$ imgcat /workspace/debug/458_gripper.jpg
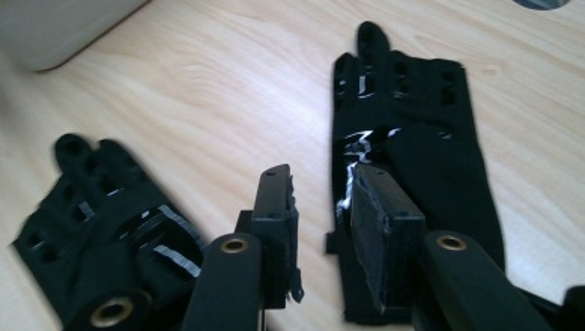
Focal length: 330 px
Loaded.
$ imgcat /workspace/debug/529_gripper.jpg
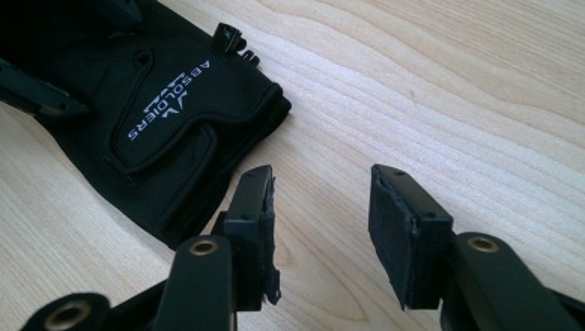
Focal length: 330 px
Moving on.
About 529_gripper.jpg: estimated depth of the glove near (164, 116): 146 mm.
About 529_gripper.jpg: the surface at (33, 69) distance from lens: 187 mm.
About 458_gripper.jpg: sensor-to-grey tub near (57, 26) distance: 274 mm.
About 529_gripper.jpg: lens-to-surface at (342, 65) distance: 177 mm.
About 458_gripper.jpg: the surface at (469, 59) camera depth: 249 mm.
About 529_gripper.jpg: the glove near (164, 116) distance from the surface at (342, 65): 95 mm.
